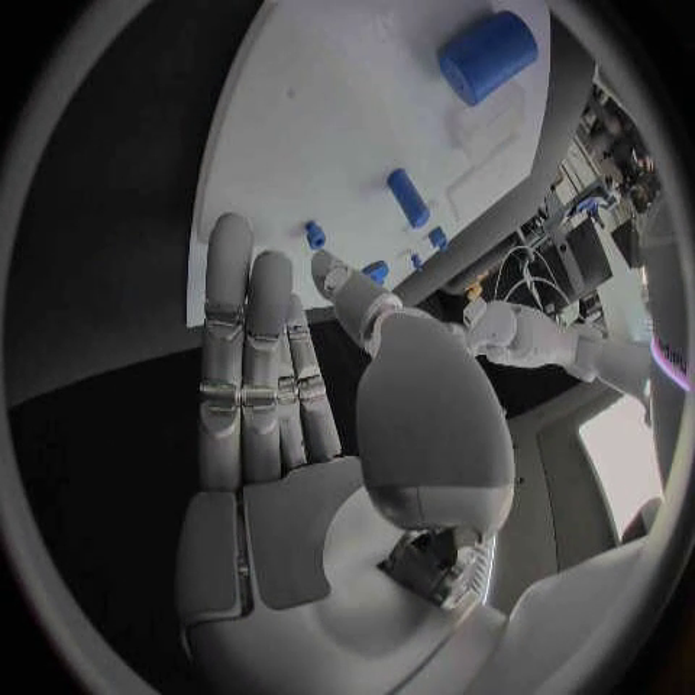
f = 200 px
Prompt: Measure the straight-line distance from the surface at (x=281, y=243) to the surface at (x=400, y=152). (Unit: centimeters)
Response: 11.1 cm

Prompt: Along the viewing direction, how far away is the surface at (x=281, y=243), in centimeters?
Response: 14.8 cm

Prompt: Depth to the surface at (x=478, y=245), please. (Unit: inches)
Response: 17.7 in

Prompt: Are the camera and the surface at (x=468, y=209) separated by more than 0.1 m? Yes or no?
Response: yes

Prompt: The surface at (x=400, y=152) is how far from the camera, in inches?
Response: 4.6 in

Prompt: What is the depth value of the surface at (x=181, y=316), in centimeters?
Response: 16.7 cm

